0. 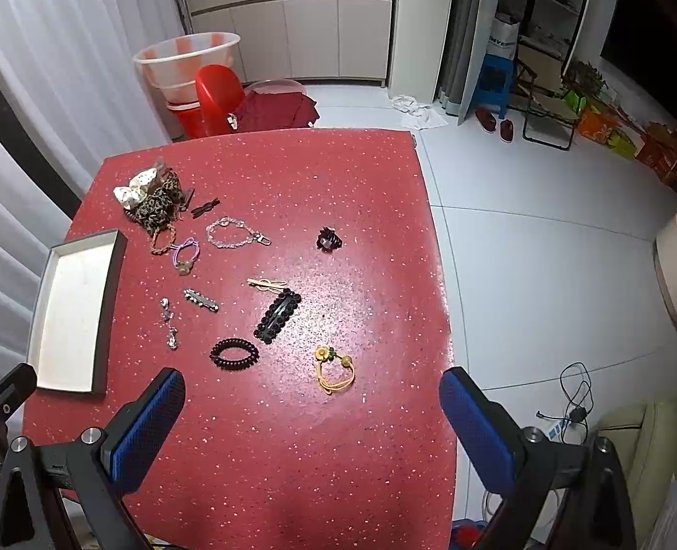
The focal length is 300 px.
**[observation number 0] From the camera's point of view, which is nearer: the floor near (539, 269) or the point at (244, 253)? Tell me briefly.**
The point at (244, 253), it seems.

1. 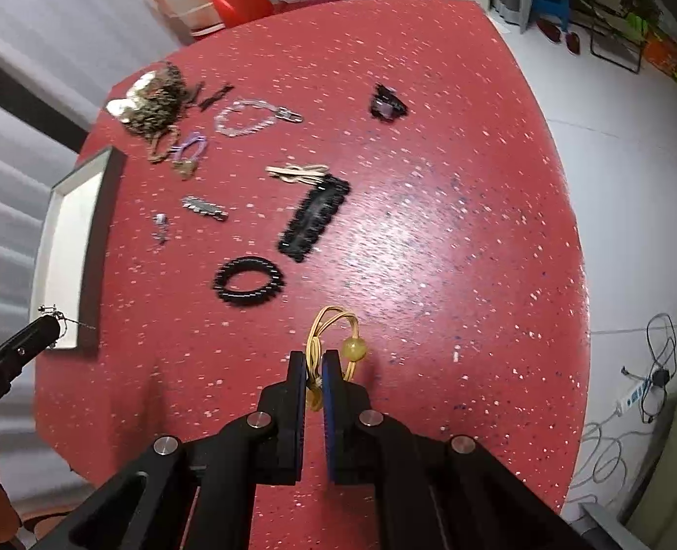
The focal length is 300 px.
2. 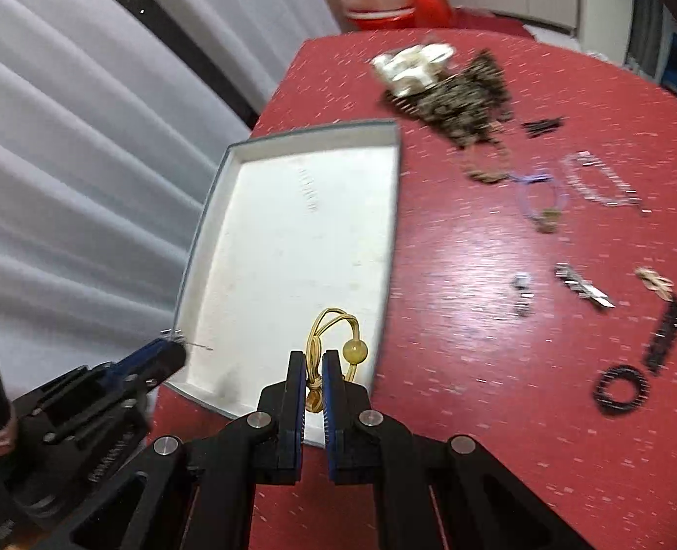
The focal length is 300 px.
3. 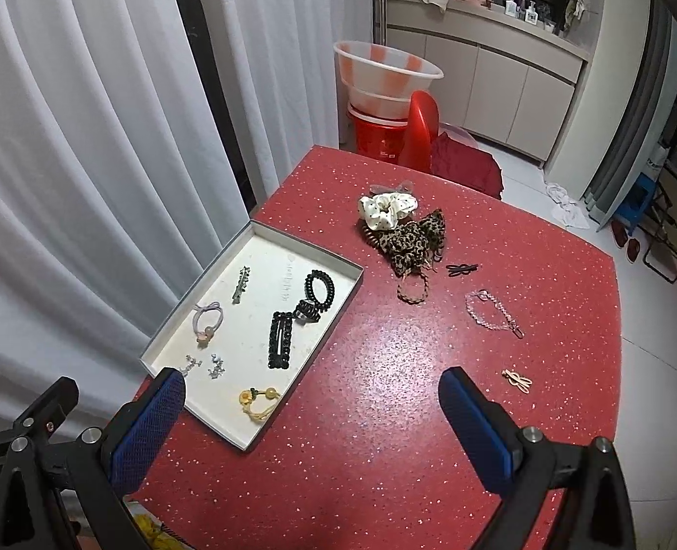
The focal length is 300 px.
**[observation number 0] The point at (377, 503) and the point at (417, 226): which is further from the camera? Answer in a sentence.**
The point at (417, 226) is farther.

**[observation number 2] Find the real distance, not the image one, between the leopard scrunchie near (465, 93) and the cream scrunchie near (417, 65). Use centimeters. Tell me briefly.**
Somewhere around 6.1 cm.

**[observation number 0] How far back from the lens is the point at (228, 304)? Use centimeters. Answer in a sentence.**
The depth is 40.1 cm.

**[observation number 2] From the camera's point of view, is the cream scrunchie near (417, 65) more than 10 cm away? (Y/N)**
Y

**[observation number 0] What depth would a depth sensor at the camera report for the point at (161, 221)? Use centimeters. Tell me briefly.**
Somewhere near 44.1 cm.

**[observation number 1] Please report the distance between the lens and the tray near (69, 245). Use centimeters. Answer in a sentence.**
It's about 32.7 cm away.

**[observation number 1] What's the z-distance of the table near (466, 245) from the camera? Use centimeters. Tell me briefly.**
About 22.1 cm.

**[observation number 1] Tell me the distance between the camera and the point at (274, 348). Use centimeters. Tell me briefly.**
About 23.2 cm.

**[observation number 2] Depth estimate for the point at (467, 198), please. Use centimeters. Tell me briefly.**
About 24.7 cm.

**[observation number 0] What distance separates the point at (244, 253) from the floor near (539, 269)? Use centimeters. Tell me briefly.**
Approximately 118.9 cm.

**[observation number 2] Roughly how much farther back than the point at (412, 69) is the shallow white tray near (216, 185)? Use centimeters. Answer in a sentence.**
The shallow white tray near (216, 185) sits 6.7 cm further back.

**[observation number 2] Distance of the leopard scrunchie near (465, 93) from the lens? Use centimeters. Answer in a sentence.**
The camera is 23.9 cm from the leopard scrunchie near (465, 93).

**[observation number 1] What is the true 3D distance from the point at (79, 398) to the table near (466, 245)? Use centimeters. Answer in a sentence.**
I get 48.6 cm.

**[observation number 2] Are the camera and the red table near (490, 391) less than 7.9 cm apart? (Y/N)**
N

